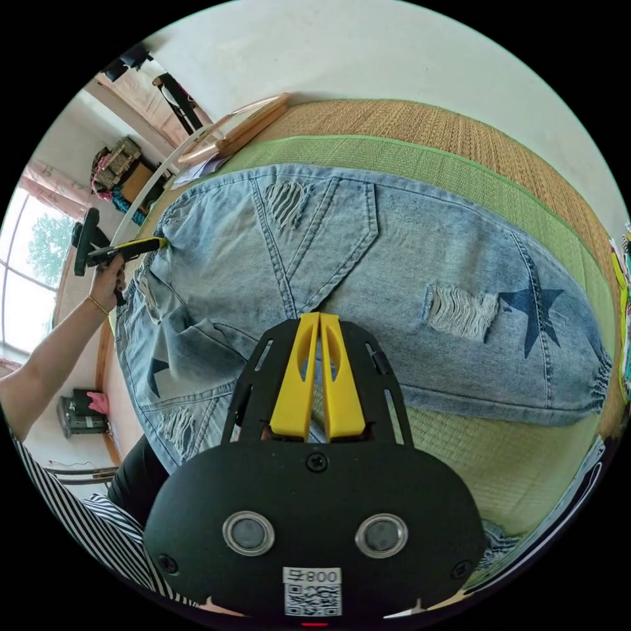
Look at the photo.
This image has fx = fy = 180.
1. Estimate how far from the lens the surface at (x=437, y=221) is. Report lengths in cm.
18.1 centimetres
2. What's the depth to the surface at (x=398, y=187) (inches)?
7.8 inches
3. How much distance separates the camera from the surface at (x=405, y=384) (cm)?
16.1 centimetres
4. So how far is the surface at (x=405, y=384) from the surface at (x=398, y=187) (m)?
0.244 metres
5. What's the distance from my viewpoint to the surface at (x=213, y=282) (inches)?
10.4 inches
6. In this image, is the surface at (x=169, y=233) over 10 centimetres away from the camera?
yes
